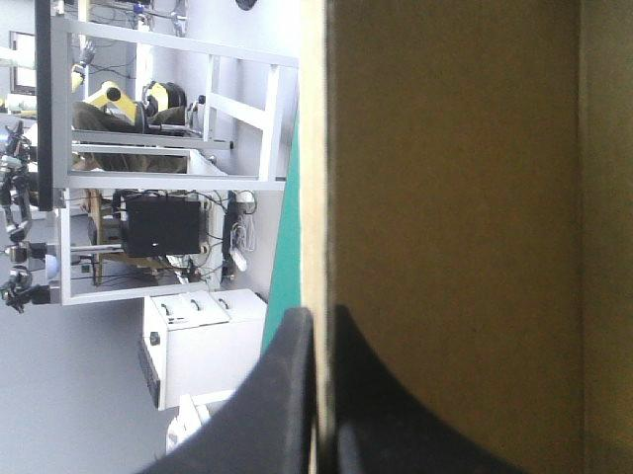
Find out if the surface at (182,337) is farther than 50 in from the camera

yes

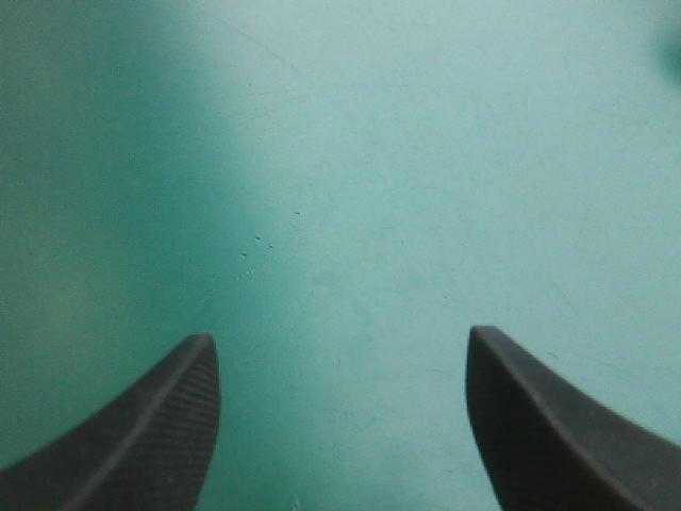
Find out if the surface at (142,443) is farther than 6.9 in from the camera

no

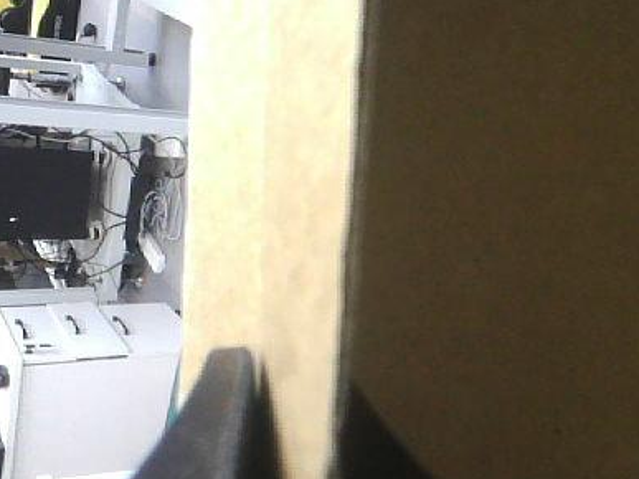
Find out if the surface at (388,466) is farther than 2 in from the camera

yes

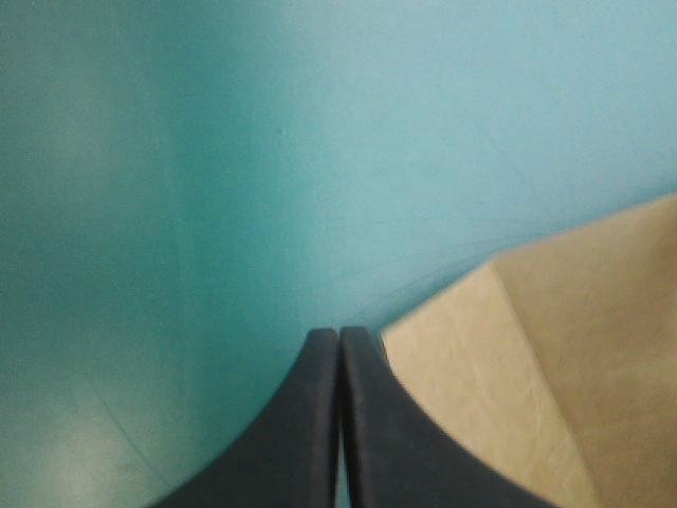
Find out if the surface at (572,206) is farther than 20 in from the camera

no

